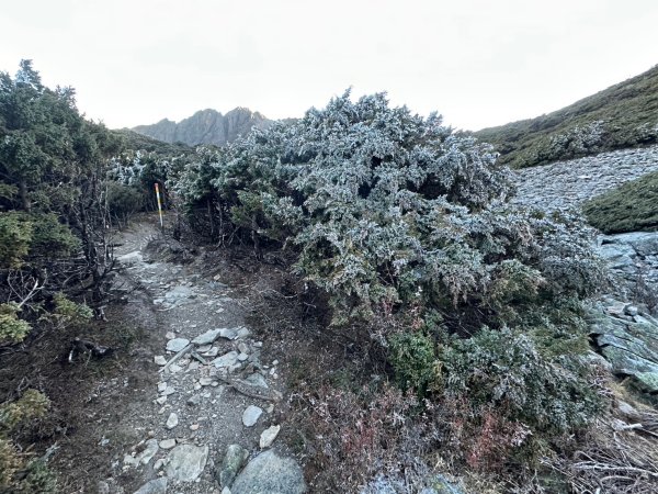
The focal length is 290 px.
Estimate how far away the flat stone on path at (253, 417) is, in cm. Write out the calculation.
Endpoints: (257, 406), (244, 425)
True size ~ 23.3 cm
Size in the image = sqrt((257 - 244)**2 + (425 - 406)**2) = 23 px
Distance = focal length * true size / size in the image = 290 * 23.3 / 23 = 293.8 cm
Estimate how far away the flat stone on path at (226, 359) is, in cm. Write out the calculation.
Endpoints: (213, 365), (237, 355)
True size ~ 32.4 cm
Size in the image = sqrt((237 - 213)**2 + (365 - 355)**2) = 26 px
Distance = focal length * true size / size in the image = 290 * 32.4 / 26 = 361.4 cm
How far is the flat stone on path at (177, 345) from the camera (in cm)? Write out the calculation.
Endpoints: (166, 343), (189, 343)
True size ~ 29.9 cm
Size in the image = 189 - 166 = 23 px
Distance = focal length * true size / size in the image = 290 * 29.9 / 23 = 377.0 cm
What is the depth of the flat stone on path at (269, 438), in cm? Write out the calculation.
Endpoints: (277, 425), (260, 448)
True size ~ 27.0 cm
Size in the image = sqrt((277 - 260)**2 + (448 - 425)**2) = 29 px
Distance = focal length * true size / size in the image = 290 * 27.0 / 29 = 270.0 cm
